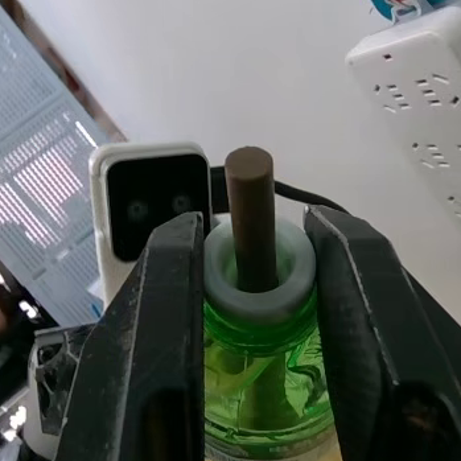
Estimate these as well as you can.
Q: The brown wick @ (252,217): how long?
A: ~2.5 cm
